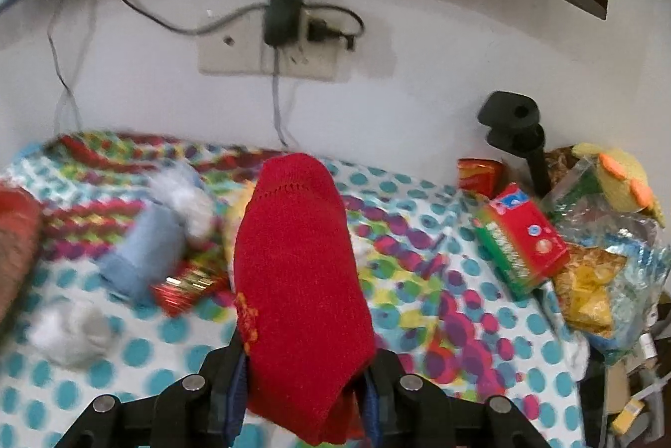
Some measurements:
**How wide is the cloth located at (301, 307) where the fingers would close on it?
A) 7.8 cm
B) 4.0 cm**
B)

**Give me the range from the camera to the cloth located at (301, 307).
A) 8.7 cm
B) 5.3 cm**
A)

